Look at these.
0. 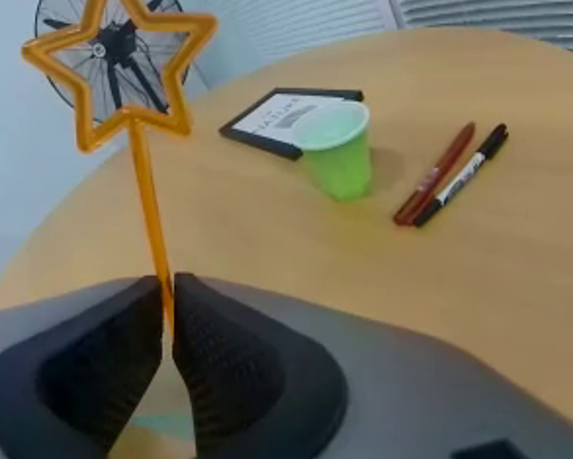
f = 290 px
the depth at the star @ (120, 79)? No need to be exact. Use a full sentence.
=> Measured from the camera, the star @ (120, 79) is 104 centimetres away.
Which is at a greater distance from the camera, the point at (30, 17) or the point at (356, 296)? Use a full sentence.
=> Between the point at (30, 17) and the point at (356, 296), the more distant from the lens is the point at (30, 17).
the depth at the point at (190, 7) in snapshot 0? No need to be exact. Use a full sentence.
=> The z-distance from the camera to the point at (190, 7) in snapshot 0 is 99 centimetres.
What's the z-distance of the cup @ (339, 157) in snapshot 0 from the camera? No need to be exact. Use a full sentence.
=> The cup @ (339, 157) in snapshot 0 appears at a camera distance of 26 centimetres.
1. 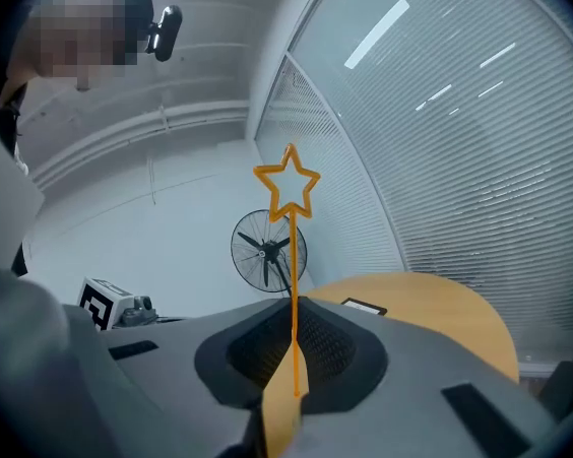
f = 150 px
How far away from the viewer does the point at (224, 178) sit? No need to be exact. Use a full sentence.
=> Measured from the camera, the point at (224, 178) is 175 centimetres away.
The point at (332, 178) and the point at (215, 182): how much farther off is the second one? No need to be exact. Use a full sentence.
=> The depth of the point at (215, 182) minus the depth of the point at (332, 178) comes out to 78 centimetres.
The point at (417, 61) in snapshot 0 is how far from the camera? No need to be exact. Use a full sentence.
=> From the lens, the point at (417, 61) in snapshot 0 is about 44 centimetres away.
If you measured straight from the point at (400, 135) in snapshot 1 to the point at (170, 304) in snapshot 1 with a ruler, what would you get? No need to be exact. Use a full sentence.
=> The point at (400, 135) in snapshot 1 and the point at (170, 304) in snapshot 1 are 224 centimetres apart.
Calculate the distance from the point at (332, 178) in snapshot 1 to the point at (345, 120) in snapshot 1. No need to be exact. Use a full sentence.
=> The segment joining the point at (332, 178) in snapshot 1 and the point at (345, 120) in snapshot 1 has a length of 36 centimetres.
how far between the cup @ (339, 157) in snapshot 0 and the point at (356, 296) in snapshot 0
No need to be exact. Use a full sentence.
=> The vector from the cup @ (339, 157) in snapshot 0 to the point at (356, 296) in snapshot 0 has a length of 11 centimetres.
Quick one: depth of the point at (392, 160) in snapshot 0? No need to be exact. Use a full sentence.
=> From the lens, the point at (392, 160) in snapshot 0 is about 32 centimetres away.
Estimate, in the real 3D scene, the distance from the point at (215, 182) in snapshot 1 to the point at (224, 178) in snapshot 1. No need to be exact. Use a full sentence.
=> The estimated distance from the point at (224, 178) in snapshot 1 to the point at (215, 182) in snapshot 1 is 13 centimetres.
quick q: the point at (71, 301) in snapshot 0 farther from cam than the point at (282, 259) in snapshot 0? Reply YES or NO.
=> NO
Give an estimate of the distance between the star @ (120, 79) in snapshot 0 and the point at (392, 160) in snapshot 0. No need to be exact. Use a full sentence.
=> A string stretched from the star @ (120, 79) in snapshot 0 to the point at (392, 160) in snapshot 0 would measure 124 centimetres.
